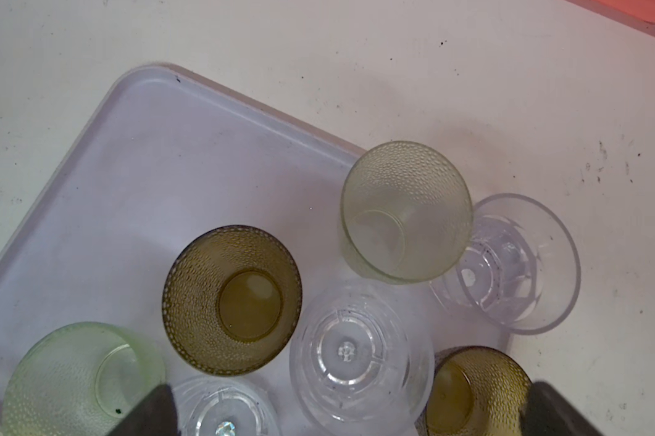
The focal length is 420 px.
### Check whether the tray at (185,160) sits less than 20 inches away from the jaw tips.
yes

